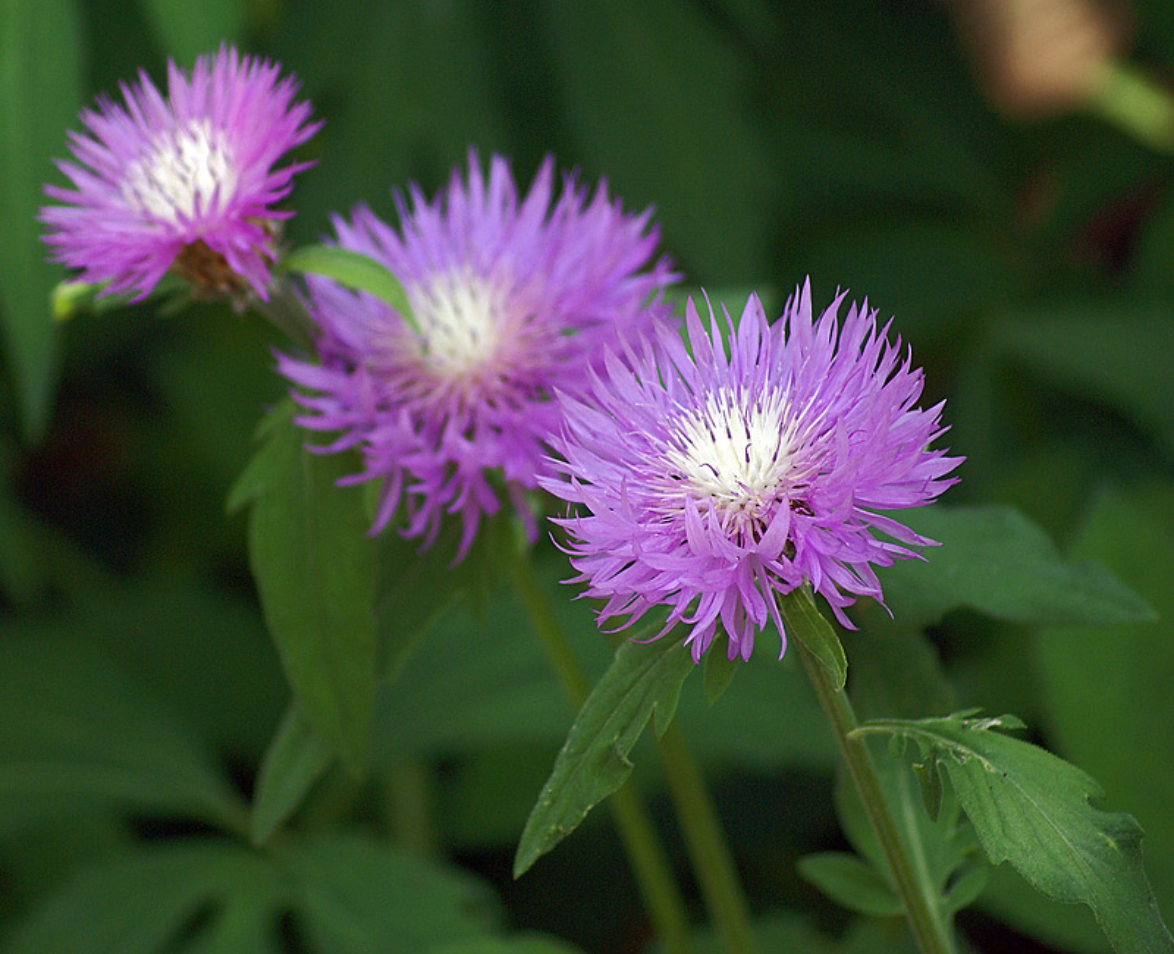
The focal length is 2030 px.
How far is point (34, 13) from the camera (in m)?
0.385
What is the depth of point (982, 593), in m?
0.294
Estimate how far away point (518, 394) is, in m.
0.312
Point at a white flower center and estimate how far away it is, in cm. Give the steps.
Pixel: (734, 451)
Edge pixels: (678, 479), (793, 423)
Span in pixels = sqrt((793 - 678)^2 + (479 - 423)^2) = 128 px
Physical span: about 1.6 cm
Distance = focal length * physical span / span in pixels = 2030 * 1.6 / 128 = 25.4 cm
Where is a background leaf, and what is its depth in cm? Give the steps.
Pixel: (1000, 574)
Edge pixels: (882, 571), (1143, 601)
Span in pixels = sqrt((1143 - 882)^2 + (601 - 571)^2) = 263 px
Physical span: about 3.8 cm
Distance = focal length * physical span / span in pixels = 2030 * 3.8 / 263 = 29.3 cm
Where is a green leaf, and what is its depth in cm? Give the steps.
Pixel: (314, 580)
Edge pixels: (279, 407), (355, 771)
Span in pixels = sqrt((355 - 279)^2 + (771 - 407)^2) = 372 px
Physical span: about 5.6 cm
Distance = focal length * physical span / span in pixels = 2030 * 5.6 / 372 = 30.6 cm
